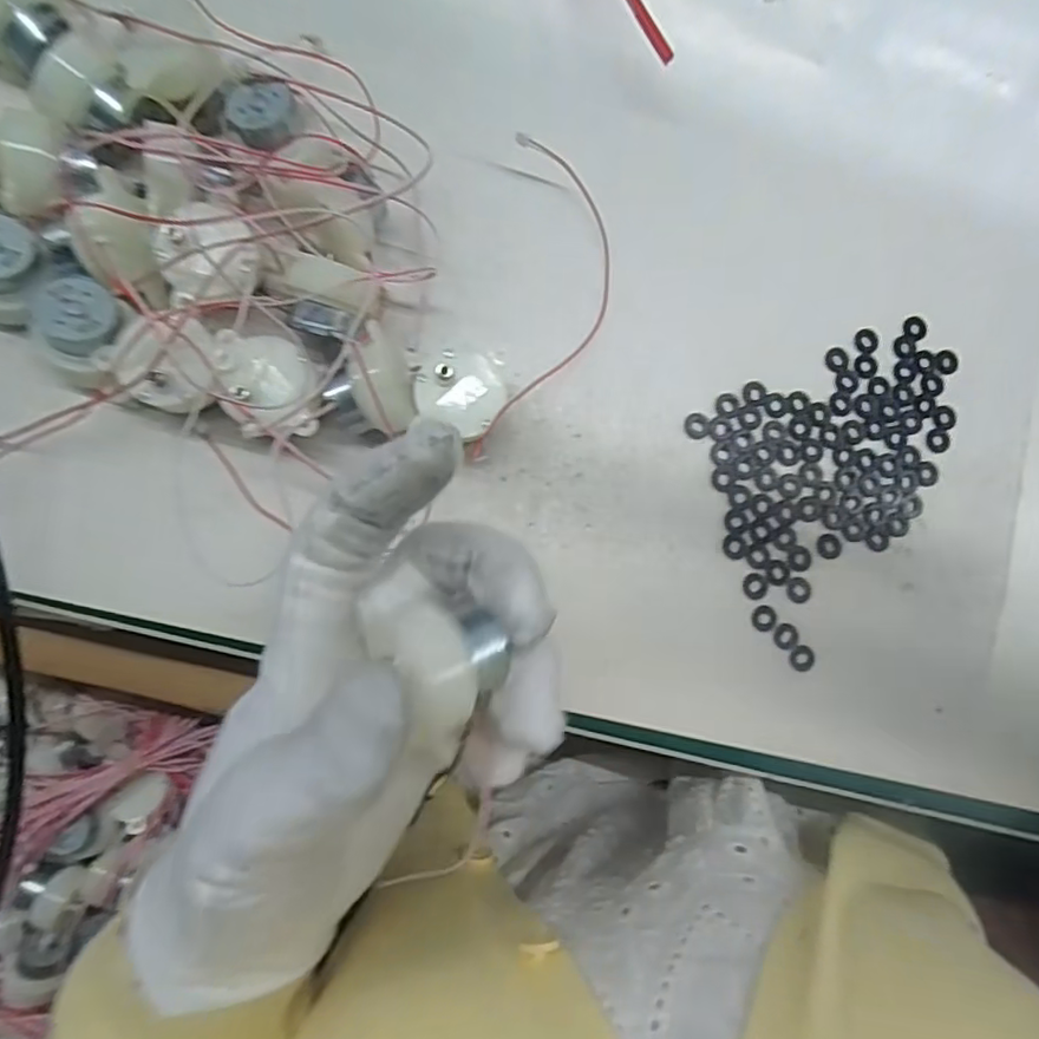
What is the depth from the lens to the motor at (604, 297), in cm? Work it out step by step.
Edges: (527, 133), (475, 460)
Physical span across the view: about 12.7 cm
Span in the image = sqrt((527 - 475)^2 + (460 - 133)^2) = 331 px
Focal length: about 680 px
Distance from the camera = focal length * physical span / span in the image = 680 * 12.7 / 331 = 26.1 cm
